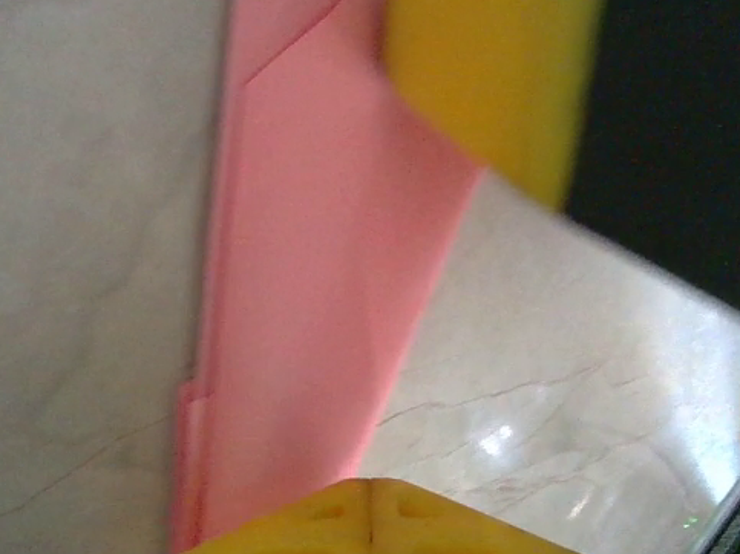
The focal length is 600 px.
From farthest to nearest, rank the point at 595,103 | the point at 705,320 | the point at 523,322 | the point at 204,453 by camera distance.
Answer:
the point at 705,320 > the point at 523,322 > the point at 204,453 > the point at 595,103

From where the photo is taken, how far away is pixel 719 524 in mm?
344

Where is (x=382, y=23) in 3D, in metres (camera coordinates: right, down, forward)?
(0.002, -0.039, 0.092)

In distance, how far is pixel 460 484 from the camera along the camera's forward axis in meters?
0.141

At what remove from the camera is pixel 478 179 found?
117 mm

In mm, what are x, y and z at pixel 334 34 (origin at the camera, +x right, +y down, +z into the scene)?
(-5, -35, 87)

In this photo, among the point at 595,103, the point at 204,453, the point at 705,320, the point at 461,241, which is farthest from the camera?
the point at 705,320

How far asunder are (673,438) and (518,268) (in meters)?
0.157

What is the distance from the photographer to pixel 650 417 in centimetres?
21.8

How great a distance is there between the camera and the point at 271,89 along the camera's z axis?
82mm

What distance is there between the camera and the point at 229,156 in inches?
3.15

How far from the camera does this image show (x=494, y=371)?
0.138m

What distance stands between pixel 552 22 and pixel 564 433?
13.7cm

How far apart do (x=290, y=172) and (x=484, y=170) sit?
0.151 ft

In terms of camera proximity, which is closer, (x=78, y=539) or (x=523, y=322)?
(x=78, y=539)

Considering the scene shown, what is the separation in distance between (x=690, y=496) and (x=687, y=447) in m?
0.042

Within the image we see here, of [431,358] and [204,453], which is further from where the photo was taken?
[431,358]

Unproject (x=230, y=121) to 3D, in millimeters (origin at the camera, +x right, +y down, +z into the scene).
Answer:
(-18, -20, 79)

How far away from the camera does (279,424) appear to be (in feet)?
0.322

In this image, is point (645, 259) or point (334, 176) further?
point (334, 176)

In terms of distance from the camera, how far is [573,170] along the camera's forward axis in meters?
0.065

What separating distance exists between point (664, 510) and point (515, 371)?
170 mm
